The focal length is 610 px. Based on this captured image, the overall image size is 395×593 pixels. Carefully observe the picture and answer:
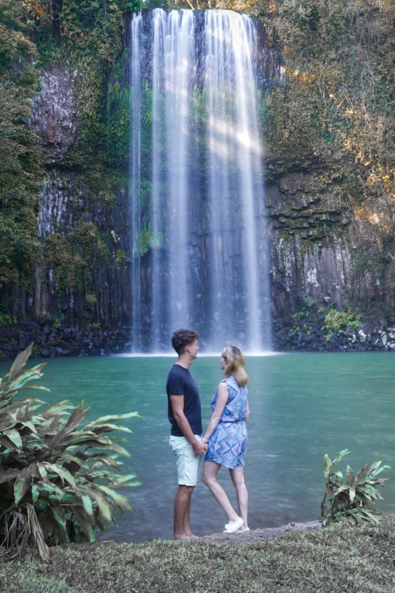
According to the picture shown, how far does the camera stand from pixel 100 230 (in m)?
23.0

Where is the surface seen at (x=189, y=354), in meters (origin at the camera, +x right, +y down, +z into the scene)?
(-0.07, 0.46, 4.91)

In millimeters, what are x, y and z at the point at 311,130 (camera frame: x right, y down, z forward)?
(4580, -6675, 24154)

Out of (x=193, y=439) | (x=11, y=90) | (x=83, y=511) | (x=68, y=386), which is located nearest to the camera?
(x=83, y=511)

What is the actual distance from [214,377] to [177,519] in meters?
10.1

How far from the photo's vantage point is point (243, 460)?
17.0 ft

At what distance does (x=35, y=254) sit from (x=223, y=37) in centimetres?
1154

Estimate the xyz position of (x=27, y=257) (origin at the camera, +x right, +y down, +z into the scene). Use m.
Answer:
(-5.70, -1.32, 20.19)

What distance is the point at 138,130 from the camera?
76.9 ft

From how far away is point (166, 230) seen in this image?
23553 mm

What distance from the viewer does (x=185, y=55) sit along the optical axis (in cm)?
2357

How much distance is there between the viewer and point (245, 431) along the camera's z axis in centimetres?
510

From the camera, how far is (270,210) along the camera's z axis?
2430 centimetres

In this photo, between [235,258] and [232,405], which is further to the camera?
[235,258]

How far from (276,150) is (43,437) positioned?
21.6 metres

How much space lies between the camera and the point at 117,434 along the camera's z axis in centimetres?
926

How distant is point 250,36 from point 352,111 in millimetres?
5161

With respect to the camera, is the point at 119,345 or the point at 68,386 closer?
the point at 68,386

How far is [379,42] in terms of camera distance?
2477 cm

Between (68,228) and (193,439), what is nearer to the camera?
(193,439)

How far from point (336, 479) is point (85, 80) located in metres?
21.0

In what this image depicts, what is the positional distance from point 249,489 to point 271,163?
758 inches

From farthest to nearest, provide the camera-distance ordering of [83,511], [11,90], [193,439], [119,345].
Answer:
[119,345] > [11,90] > [193,439] > [83,511]
